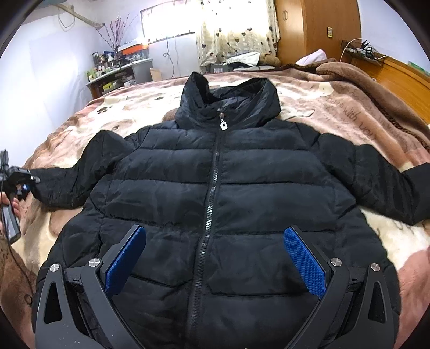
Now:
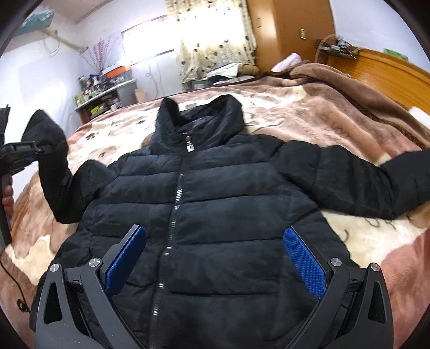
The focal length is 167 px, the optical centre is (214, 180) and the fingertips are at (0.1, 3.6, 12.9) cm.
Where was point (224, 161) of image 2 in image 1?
[264, 144]
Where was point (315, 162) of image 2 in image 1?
[353, 158]
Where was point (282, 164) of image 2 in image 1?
[323, 155]
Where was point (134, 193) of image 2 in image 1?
[159, 170]
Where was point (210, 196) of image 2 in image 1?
[252, 180]
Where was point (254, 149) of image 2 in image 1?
[294, 135]
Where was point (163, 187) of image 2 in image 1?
[195, 165]
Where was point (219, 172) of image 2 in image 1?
[259, 155]
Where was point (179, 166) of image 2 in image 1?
[213, 144]
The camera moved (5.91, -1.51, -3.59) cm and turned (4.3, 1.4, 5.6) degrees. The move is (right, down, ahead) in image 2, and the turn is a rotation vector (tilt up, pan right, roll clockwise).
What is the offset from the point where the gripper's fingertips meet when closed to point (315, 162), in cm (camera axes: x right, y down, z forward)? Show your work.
Same point in image 1: (353, 158)
Lens distortion: too large to triangulate
Depth by eye ≈ 28.5 cm
Right of the camera ≈ 20.0 cm
Down from the camera ≈ -3.6 cm
From the fingertips = (right, down, depth) - fingertips = (20.0, -3.6, 28.5) - (0.1, 3.6, 12.9) = (19.9, -7.2, 15.6) cm
Is that point where the fingertips would close? no
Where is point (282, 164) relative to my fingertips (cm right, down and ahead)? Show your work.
Same point in image 1: (323, 155)
Lens distortion: too large to triangulate
Depth by eye ≈ 29.7 cm
Right of the camera ≈ 12.9 cm
Down from the camera ≈ -3.0 cm
From the fingertips = (right, down, depth) - fingertips = (12.9, -3.0, 29.7) - (0.1, 3.6, 12.9) = (12.8, -6.6, 16.8) cm
Is that point where the fingertips would close? no
